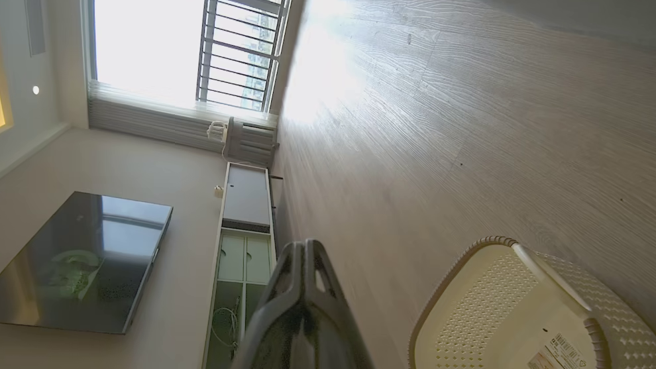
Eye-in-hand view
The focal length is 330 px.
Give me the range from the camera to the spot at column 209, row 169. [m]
About 3.34 meters.
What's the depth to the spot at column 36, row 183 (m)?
About 2.51 meters.
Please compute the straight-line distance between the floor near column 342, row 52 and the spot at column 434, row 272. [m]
About 1.35 meters.
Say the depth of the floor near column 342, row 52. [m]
About 1.77 meters.
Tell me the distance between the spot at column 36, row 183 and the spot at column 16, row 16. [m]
About 1.58 meters.
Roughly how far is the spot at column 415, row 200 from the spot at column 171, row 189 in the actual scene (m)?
About 2.58 meters.
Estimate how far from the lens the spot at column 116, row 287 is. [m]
About 1.77 meters.
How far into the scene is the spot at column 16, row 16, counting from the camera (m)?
About 2.68 meters.
